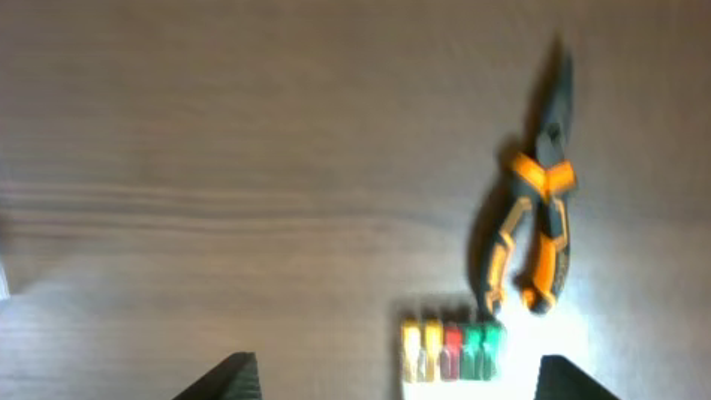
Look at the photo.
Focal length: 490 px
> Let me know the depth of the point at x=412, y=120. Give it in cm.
28.4 centimetres, roughly.
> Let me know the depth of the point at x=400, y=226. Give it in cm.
30.7 centimetres, roughly.
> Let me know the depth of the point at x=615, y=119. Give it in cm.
28.1 centimetres, roughly.
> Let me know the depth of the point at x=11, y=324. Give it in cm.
33.6 centimetres, roughly.
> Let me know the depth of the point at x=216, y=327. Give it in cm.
33.4 centimetres, roughly.
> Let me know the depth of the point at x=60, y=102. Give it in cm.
28.5 centimetres, roughly.
